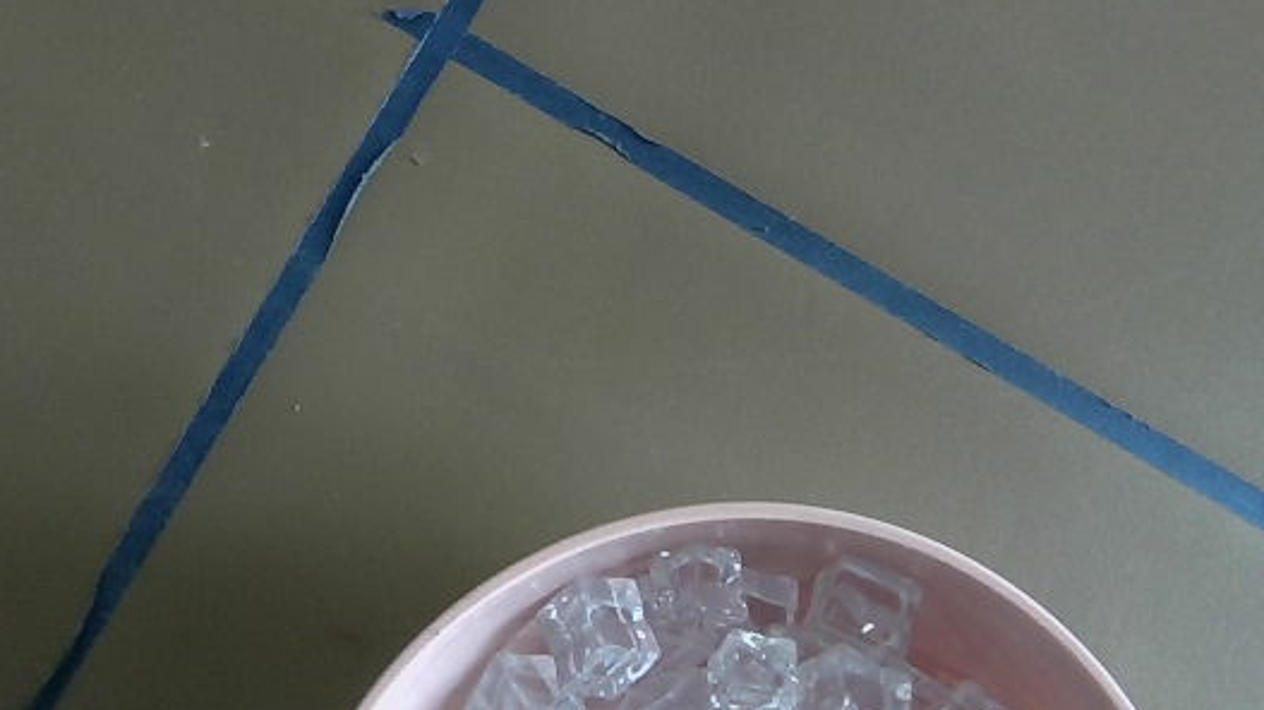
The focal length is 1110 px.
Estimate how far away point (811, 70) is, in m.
0.34
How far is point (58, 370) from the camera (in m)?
0.34
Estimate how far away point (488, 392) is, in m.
0.34
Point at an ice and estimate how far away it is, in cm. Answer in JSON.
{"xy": [596, 627], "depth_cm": 27.6}
